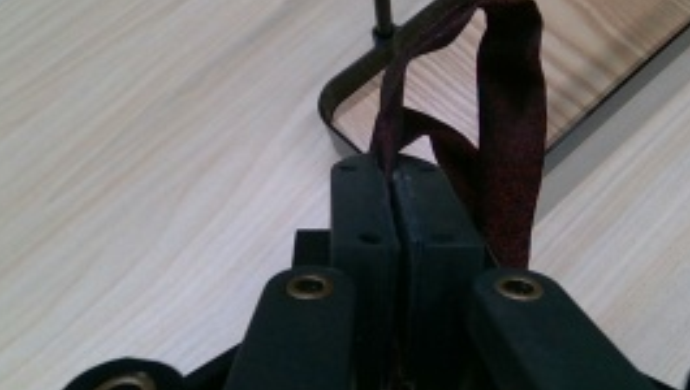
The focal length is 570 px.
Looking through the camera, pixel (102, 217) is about 11.8 inches away.
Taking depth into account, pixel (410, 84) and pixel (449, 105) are 0.9 inches apart.
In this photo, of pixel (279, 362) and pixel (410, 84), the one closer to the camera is pixel (279, 362).
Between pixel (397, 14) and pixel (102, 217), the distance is 7.8 inches.
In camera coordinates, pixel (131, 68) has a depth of 13.4 inches.
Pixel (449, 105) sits 11.2 inches from the camera.
